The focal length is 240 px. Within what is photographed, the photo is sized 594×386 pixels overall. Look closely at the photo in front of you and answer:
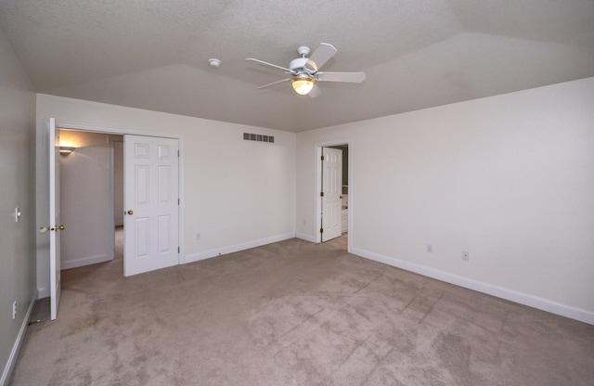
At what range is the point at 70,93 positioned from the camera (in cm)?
302

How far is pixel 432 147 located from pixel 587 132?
4.87ft

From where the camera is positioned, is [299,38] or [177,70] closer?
[299,38]

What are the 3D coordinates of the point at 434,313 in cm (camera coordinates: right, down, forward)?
(153, 133, 269)

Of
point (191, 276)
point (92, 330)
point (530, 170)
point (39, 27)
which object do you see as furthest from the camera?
point (191, 276)

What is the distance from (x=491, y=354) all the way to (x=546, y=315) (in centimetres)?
123

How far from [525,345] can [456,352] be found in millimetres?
687

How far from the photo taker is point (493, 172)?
3092mm

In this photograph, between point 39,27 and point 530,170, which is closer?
point 39,27

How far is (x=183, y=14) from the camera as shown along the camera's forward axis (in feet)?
5.86

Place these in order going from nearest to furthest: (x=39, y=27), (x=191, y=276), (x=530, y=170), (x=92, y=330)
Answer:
(x=39, y=27) → (x=92, y=330) → (x=530, y=170) → (x=191, y=276)

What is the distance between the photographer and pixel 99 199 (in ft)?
13.9

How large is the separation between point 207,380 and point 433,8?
3187 millimetres

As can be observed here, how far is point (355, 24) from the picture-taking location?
1930mm

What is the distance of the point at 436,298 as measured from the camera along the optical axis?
3014 mm

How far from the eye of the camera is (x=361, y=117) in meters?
4.24

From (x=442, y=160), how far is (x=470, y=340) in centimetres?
229

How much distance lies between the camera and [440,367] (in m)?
1.93

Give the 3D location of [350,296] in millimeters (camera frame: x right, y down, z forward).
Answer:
(671, 1301, 3055)

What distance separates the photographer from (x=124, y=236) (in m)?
3.65

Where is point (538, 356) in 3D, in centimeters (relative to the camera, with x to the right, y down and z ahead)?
(204, 139, 205)

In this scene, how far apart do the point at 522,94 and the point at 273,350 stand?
3.89 metres

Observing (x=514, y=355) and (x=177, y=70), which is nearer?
(x=514, y=355)
